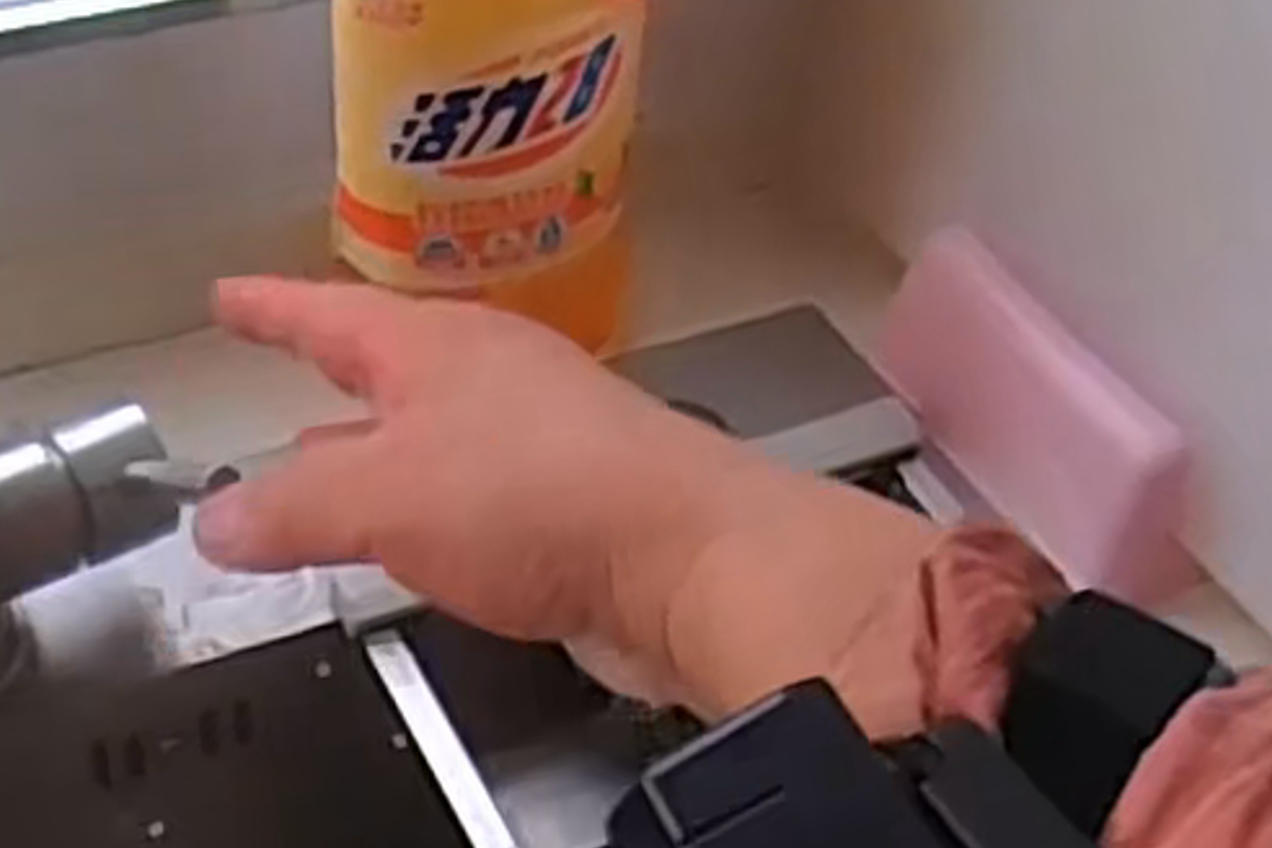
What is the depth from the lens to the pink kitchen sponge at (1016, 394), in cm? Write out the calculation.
Edges: (897, 289), (1192, 567)
Physical size parallel to the image plane ≈ 12.9 cm
Size in the image = sqrt((1192 - 897)^2 + (567 - 289)^2) = 405 px
Focal length ≈ 1700 px
Depth = focal length * physical size / size in the image = 1700 * 12.9 / 405 = 54.1 cm
